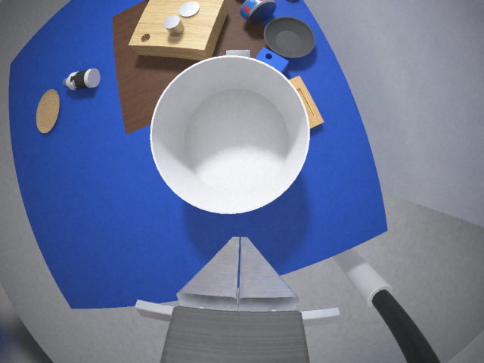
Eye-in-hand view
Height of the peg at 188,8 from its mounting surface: 6 mm
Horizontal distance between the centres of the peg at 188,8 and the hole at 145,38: 120 mm
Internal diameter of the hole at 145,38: 24 mm
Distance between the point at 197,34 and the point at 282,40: 196 mm
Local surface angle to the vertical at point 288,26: 54°
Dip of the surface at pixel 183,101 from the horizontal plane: 89°
